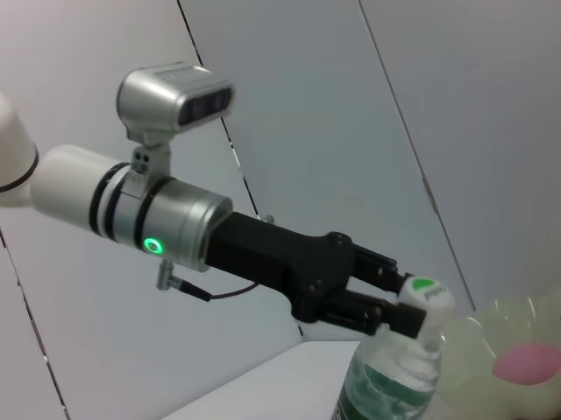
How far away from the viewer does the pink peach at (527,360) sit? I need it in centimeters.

Close to 41.7 cm.

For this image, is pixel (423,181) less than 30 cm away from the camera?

No.

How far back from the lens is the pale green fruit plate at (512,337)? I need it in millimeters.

Around 553 mm.

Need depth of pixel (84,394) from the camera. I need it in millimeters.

It's 795 mm away.

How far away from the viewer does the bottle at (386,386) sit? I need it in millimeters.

The bottle at (386,386) sits about 369 mm away.

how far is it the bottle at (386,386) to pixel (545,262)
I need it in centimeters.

Around 28.4 cm.

